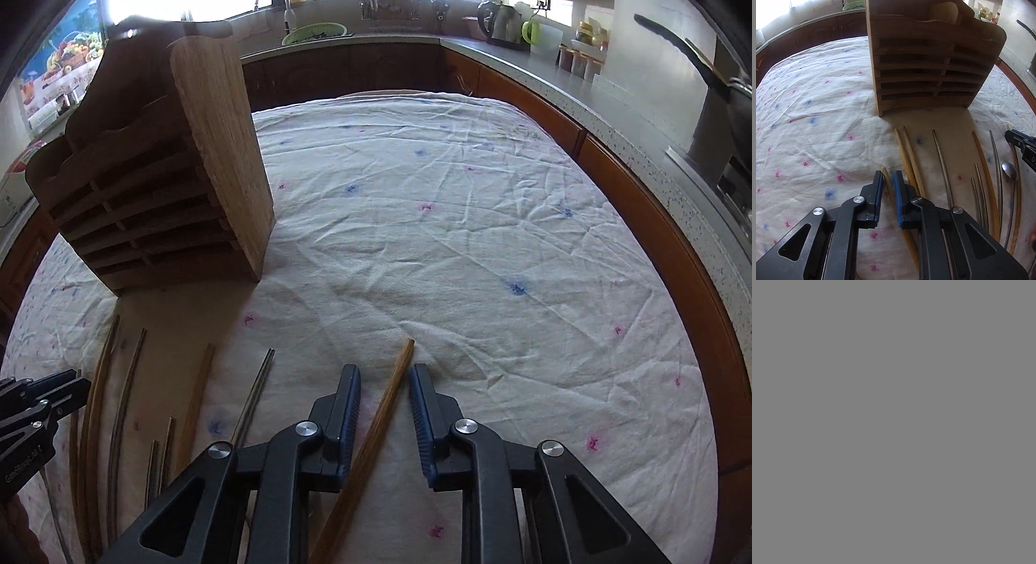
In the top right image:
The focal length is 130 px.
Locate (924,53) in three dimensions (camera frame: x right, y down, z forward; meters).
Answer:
(0.026, -0.075, 0.097)

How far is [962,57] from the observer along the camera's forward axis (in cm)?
10.3

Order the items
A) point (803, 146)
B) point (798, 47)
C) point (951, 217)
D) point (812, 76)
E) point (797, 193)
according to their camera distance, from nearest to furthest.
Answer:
point (951, 217), point (797, 193), point (803, 146), point (812, 76), point (798, 47)

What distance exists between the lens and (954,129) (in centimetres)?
15.8

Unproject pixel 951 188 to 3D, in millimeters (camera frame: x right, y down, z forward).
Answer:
(57, 50, 122)

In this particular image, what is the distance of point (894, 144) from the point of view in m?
0.14

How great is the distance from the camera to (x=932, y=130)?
0.15 metres

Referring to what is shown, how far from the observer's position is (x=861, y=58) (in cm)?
23.1

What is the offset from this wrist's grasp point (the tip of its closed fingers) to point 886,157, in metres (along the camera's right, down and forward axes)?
(0.000, -0.018, 0.004)

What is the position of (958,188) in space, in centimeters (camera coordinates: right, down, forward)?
(6.6, 5.1, 12.3)

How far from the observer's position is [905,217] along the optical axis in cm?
6.5

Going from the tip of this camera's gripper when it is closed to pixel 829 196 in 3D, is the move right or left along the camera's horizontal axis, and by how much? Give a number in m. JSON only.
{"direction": "left", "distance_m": 0.055}

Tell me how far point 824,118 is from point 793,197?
0.10m

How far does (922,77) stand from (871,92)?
0.08 meters

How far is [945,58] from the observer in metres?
0.10

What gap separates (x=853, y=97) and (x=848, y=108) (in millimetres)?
21

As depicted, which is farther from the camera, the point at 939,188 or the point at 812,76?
the point at 812,76

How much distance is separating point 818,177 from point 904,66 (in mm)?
137

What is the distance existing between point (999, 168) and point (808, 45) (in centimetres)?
142.8

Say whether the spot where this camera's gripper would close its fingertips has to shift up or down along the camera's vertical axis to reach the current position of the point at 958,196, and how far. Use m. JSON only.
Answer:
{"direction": "down", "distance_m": 0.022}

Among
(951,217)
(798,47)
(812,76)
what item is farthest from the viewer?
(798,47)

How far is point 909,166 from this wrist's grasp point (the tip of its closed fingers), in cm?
2.5

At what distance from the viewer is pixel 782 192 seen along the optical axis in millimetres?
100

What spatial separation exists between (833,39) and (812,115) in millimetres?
1174

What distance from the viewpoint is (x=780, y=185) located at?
0.10m

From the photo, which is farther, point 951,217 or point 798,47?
point 798,47

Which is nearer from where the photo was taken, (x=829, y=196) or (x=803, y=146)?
(x=829, y=196)
